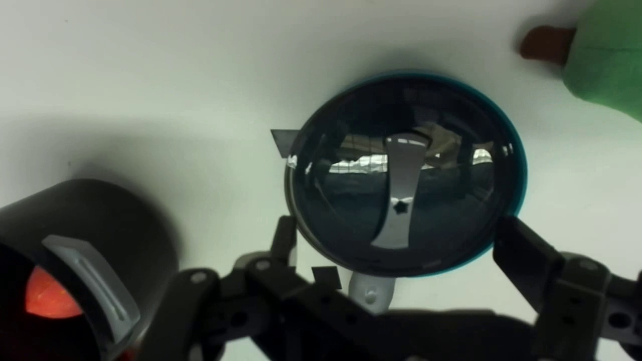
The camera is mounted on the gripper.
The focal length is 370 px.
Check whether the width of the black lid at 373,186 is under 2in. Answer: No.
